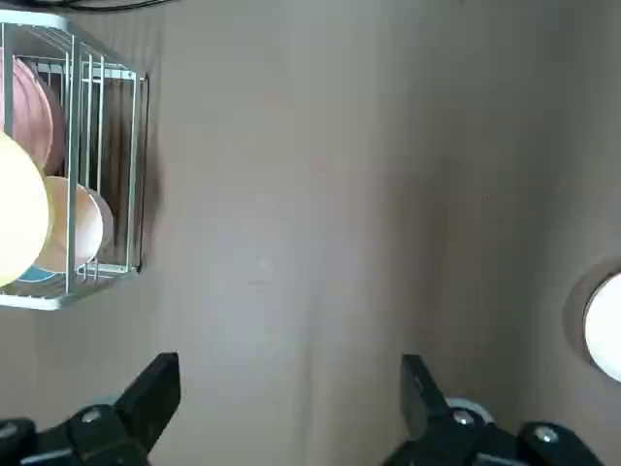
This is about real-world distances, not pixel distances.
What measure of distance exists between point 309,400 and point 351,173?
1.198 ft

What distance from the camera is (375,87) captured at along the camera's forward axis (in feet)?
1.792

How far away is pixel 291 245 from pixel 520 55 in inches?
16.82

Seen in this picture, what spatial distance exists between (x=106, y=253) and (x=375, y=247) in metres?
0.422

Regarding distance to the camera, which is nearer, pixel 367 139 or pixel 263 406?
pixel 367 139

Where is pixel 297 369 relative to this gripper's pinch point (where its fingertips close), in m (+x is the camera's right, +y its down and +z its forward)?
(-0.015, 0.158, 0.442)

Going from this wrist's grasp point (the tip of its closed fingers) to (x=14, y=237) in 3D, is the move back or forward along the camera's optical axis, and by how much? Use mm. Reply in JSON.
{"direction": "forward", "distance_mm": 243}

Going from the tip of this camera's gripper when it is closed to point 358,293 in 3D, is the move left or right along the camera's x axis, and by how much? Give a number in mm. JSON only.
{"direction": "right", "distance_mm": 79}

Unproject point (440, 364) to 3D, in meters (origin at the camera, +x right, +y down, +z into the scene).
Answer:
(0.199, 0.197, 0.584)

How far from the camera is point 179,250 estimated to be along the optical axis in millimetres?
589

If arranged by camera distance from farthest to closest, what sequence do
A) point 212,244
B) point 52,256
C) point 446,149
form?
1. point 212,244
2. point 446,149
3. point 52,256

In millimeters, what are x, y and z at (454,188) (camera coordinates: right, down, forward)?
(210, -73, 555)

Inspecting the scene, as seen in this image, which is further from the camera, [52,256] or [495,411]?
[495,411]

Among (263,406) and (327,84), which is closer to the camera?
(327,84)

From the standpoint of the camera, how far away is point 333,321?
587 millimetres

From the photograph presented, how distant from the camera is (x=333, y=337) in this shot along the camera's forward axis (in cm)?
59.0

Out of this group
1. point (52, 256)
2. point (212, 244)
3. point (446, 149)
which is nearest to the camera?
point (52, 256)

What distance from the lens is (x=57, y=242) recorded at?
44.4 centimetres

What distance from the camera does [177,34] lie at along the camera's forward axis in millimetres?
554

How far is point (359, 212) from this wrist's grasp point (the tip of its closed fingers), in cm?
42.8

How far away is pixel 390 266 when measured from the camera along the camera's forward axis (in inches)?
22.54

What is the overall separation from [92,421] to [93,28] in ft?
2.130

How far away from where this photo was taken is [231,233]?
0.581 m

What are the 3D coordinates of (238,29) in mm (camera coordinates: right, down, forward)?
(-109, -306, 549)

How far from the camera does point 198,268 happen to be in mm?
590

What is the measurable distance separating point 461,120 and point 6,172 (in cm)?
56.9

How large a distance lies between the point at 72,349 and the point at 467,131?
0.713m
